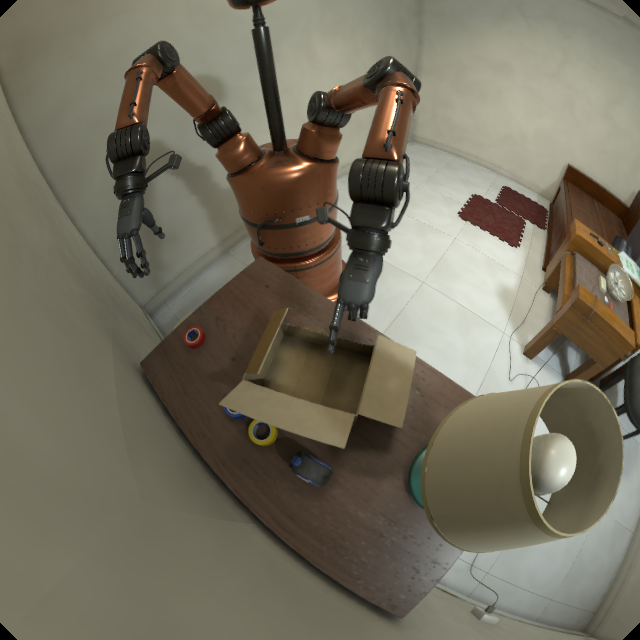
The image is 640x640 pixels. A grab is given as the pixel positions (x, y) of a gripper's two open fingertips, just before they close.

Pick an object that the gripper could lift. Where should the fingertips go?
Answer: [[185, 349], [206, 328]]

